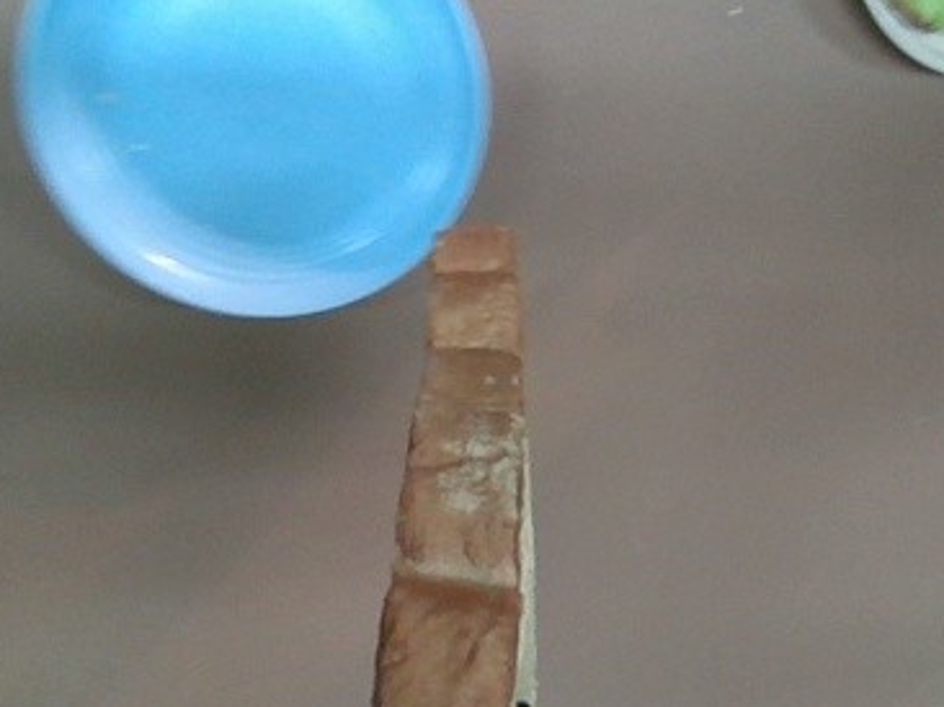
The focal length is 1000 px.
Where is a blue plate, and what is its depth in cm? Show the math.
Position in the image: (251, 78)
Opposite edges: (16, 90), (488, 90)
Apparent size = 488 − 16 = 472 px
True size ≈ 20.3 cm
Distance = focal length × true size ÷ apparent size = 1000 × 20.3 ÷ 472 = 43.0 cm
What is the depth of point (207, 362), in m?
0.513
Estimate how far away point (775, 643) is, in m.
0.711
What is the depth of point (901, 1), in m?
0.497
